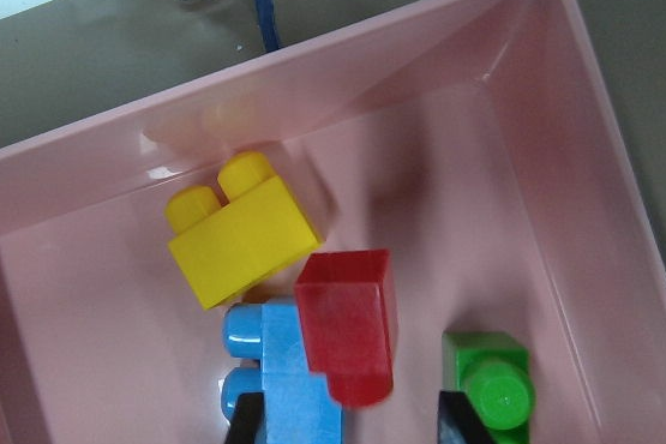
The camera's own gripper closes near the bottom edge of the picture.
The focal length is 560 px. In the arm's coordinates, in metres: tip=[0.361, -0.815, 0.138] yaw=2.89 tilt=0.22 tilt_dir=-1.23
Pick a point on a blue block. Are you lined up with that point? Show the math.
Blue block: pixel (301, 415)
Spot straight below the gripper: (356, 397)
Gap right in the picture ≈ -0.029 m
Gap up in the picture ≈ -0.025 m
Picture right, in the arm's axes = (cos(yaw), sin(yaw)) = (cos(2.89), sin(2.89)) = (-0.969, 0.249)
Picture up, in the arm's axes = (-sin(yaw), cos(yaw)) = (-0.249, -0.969)
Move = gap right * picture right + gap up * picture up = -0.029 * (-0.969, 0.249) + (-0.025) * (-0.249, -0.969) = (0.034, 0.017) m
New position = tip + move = (0.361, -0.815) + (0.034, 0.017) = (0.395, -0.798) m
Distance to move = sqrt(0.034^2 + 0.017^2) = 0.038 m
Lined up (within 0.02 m)? 0.038 >= 0.02, so no
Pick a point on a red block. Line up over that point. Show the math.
Red block: pixel (343, 323)
Spot straight below the gripper: (356, 397)
Gap right in the picture ≈ -0.002 m
Gap up in the picture ≈ 0.025 m
Picture right, in the arm's axes = (cos(yaw), sin(yaw)) = (cos(2.89), sin(2.89)) = (-0.969, 0.249)
Picture up, in the arm's axes = (-sin(yaw), cos(yaw)) = (-0.249, -0.969)
Move = gap right * picture right + gap up * picture up = -0.002 * (-0.969, 0.249) + 0.025 * (-0.249, -0.969) = (-0.004, -0.025) m
New position = tip + move = (0.361, -0.815) + (-0.004, -0.025) = (0.357, -0.840) m
Distance to move = sqrt((-0.004)^2 + (-0.025)^2) = 0.025 m
Lined up already (within 0.02 m)? 0.025 >= 0.02, so no
